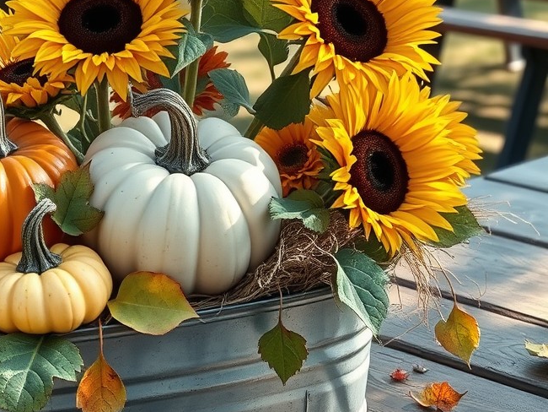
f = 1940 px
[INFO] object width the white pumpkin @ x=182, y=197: 0.17 m
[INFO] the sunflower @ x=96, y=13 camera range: 1.76 m
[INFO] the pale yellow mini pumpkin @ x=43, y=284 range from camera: 1.63 m
